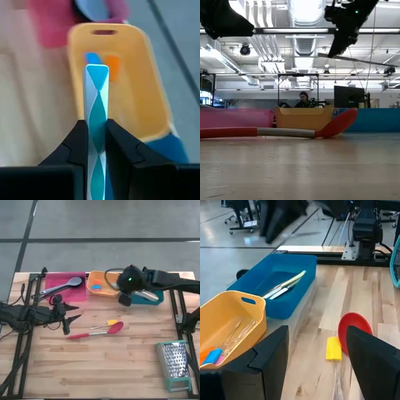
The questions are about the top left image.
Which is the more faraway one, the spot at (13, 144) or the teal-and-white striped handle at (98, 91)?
the spot at (13, 144)
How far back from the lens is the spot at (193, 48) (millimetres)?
1782mm
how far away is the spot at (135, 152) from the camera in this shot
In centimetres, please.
7.0cm
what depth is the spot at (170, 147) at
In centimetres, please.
32.4cm
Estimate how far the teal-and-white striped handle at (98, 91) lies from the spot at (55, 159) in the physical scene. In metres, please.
0.052m
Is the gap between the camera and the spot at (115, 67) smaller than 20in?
yep
